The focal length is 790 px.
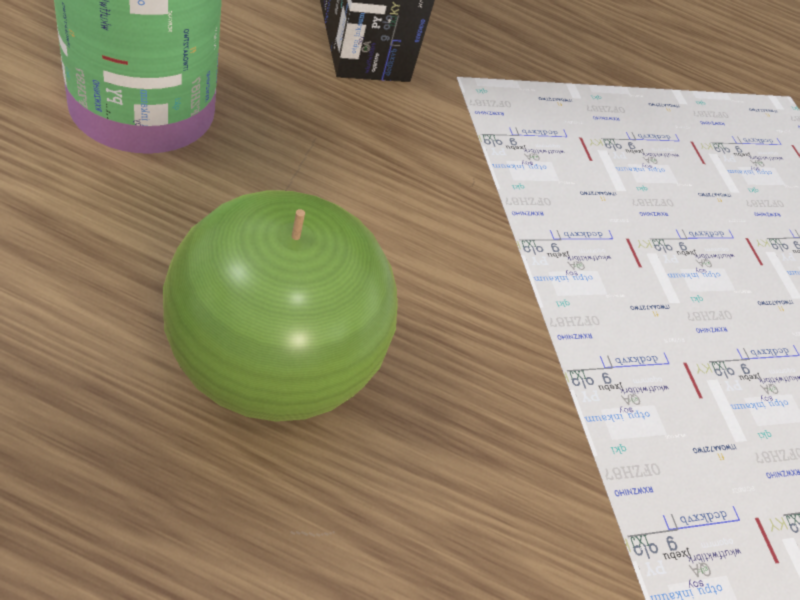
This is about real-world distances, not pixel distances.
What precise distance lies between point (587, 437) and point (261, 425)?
0.118 m

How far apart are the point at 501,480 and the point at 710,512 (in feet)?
0.258

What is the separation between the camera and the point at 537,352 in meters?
0.310

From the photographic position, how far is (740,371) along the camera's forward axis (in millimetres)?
328

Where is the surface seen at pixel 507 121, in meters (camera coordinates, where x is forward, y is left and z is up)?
(0.390, -0.053, 0.088)

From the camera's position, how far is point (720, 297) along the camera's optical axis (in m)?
0.351

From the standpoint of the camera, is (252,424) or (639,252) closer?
(252,424)

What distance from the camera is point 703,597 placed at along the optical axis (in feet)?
0.867

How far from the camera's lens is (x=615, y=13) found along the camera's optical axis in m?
0.476

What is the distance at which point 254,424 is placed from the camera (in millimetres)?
264

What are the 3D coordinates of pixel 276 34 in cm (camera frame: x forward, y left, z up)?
(38.9, 6.1, 13.0)

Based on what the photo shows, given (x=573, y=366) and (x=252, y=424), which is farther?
(x=573, y=366)

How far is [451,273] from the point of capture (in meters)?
0.324

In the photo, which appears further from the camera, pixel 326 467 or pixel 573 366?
pixel 573 366

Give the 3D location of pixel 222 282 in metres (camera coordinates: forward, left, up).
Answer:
(0.220, 0.049, 0.005)

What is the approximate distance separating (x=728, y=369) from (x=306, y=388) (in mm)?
190

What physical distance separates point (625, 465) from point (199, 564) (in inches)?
5.98

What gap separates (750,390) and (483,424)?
11.9cm

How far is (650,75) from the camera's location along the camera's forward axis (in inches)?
17.51

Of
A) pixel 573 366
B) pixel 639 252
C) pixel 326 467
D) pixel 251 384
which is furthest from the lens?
pixel 639 252

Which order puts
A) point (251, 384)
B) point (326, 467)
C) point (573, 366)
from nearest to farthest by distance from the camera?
point (251, 384) < point (326, 467) < point (573, 366)

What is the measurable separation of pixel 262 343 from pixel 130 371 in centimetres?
7.1

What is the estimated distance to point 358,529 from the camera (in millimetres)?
251
